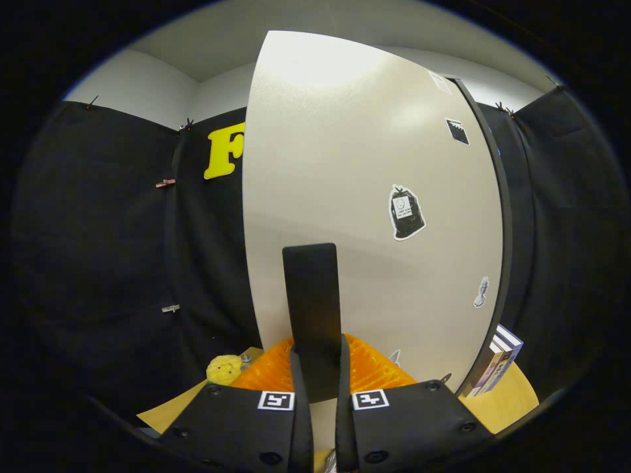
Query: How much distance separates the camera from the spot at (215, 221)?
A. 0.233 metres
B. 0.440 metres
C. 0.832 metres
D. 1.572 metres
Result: C
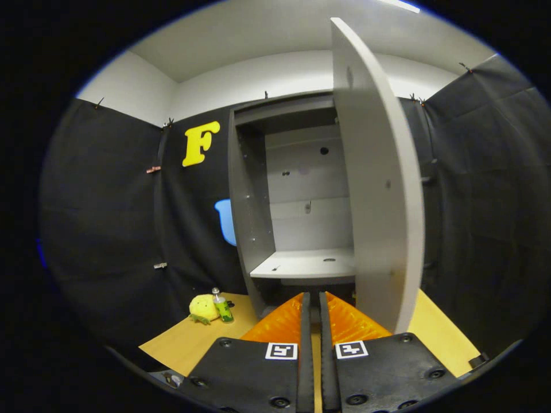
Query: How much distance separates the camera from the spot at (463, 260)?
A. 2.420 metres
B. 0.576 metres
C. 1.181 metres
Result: B
